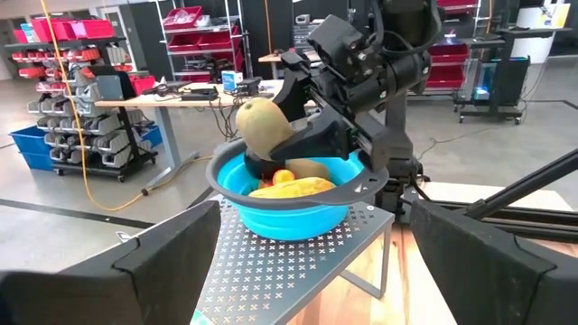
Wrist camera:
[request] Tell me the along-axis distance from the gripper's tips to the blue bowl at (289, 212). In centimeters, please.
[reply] approx. 15.7 cm
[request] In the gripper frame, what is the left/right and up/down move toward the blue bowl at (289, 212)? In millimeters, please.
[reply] left 13 mm; down 86 mm
